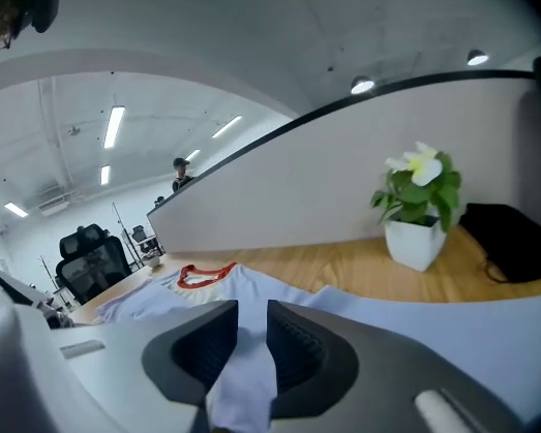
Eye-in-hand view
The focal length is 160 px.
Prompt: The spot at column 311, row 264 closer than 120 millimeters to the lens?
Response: no

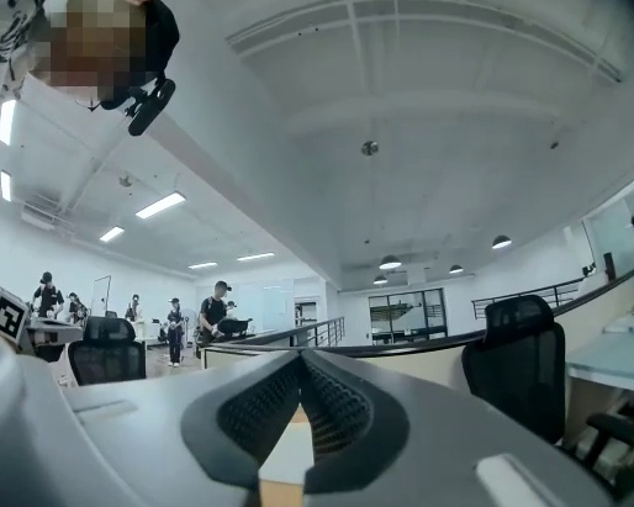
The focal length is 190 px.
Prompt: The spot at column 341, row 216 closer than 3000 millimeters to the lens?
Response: no

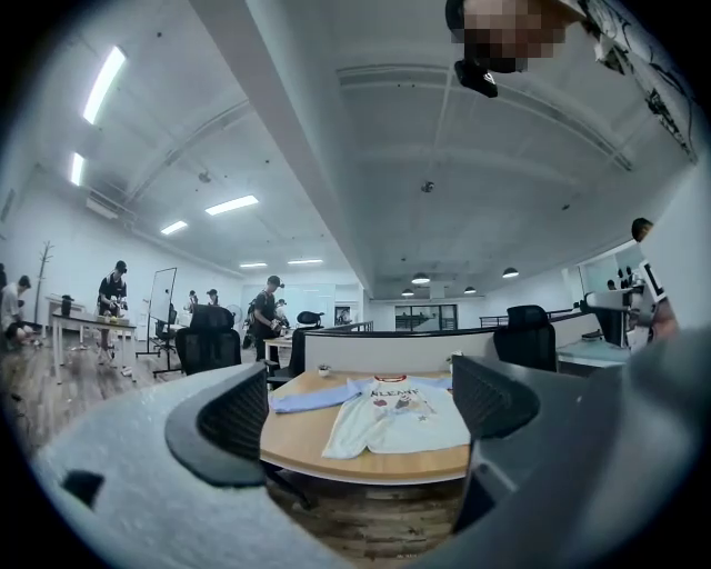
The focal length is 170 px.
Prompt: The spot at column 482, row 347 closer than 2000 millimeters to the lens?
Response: yes

